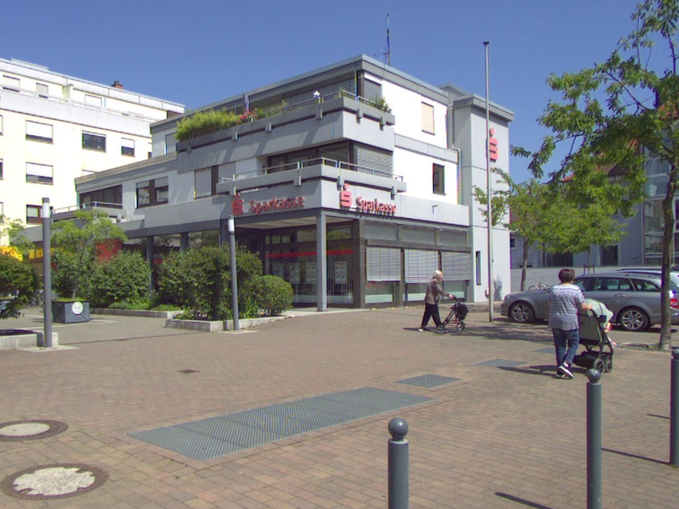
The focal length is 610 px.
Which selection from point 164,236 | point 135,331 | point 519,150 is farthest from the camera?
point 164,236

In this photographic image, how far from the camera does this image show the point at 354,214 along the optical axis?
73.5ft

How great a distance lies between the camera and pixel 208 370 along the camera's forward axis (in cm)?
862

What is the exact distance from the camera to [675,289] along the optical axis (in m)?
16.8

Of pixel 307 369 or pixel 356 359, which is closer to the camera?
pixel 307 369

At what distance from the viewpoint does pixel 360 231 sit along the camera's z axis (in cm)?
2273

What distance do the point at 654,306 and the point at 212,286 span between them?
11.4 m

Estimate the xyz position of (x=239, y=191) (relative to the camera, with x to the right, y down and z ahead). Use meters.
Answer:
(-3.92, -2.35, 23.32)

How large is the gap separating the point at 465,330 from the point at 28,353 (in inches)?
394

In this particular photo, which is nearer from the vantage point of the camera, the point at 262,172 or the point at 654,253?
the point at 262,172

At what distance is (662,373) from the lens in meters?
9.87

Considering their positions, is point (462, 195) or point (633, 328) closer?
point (633, 328)

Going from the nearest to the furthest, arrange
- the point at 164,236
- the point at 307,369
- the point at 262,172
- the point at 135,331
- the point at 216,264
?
the point at 307,369
the point at 135,331
the point at 216,264
the point at 262,172
the point at 164,236

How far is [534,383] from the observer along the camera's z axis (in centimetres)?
863

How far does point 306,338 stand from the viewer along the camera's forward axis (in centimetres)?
1327

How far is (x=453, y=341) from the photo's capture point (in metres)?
13.4

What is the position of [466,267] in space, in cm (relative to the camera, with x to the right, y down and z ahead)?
(572, 60, 2931)

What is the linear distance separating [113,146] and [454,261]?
2695 centimetres

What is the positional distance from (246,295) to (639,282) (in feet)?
35.0

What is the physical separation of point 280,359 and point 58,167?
3472cm

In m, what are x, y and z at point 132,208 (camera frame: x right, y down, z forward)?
(-10.98, -2.41, 30.97)

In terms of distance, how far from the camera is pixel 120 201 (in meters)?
32.3

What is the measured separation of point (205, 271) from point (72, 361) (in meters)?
7.41
